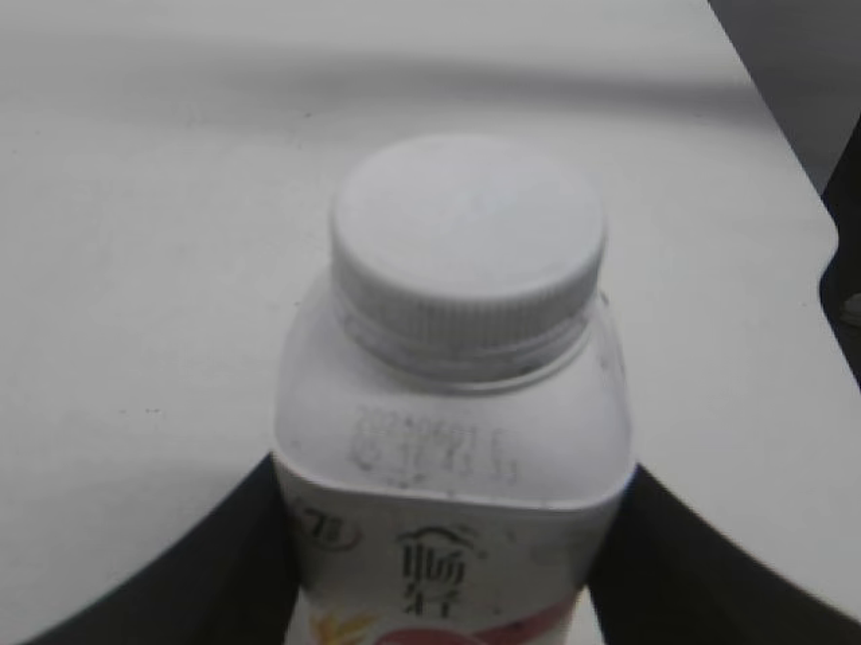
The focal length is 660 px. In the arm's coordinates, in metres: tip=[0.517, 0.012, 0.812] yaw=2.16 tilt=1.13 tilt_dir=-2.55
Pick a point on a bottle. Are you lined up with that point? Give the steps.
Bottle: pixel (451, 485)
Where the gripper would land if lowered straight down: (445, 495)
Error right in the picture ≈ 0.000 m
Error up in the picture ≈ -0.016 m
Picture right, in the arm's axes = (cos(yaw), sin(yaw)) = (cos(2.16), sin(2.16)) = (-0.556, 0.831)
Picture up, in the arm's axes = (-sin(yaw), cos(yaw)) = (-0.831, -0.556)
Move = error right × picture right + error up × picture up = 0.000 × (-0.556, 0.831) + (-0.016) × (-0.831, -0.556) = (0.013, 0.009) m
Target = tip + move = (0.517, 0.012) + (0.013, 0.009) = (0.530, 0.021) m
Distance to move = √(0.013² + 0.009²) = 0.016 m
Lined up (within 0.02 m)? 0.016 < 0.02, so yes
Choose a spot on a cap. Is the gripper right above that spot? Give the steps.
Cap: pixel (467, 235)
Where the gripper would land if lowered straight down: (445, 495)
Error right in the picture ≈ 0.002 m
Error up in the picture ≈ 0.007 m
Picture right, in the arm's axes = (cos(yaw), sin(yaw)) = (cos(2.16), sin(2.16)) = (-0.556, 0.831)
Picture up, in the arm's axes = (-sin(yaw), cos(yaw)) = (-0.831, -0.556)
Move = error right × picture right + error up × picture up = 0.002 × (-0.556, 0.831) + 0.007 × (-0.831, -0.556) = (-0.007, -0.002) m
Target = tip + move = (0.517, 0.012) + (-0.007, -0.002) = (0.510, 0.010) m
Distance to move = √((-0.007)² + (-0.002)²) = 0.007 m
Lined up (within 0.02 m)? 0.007 < 0.02, so yes
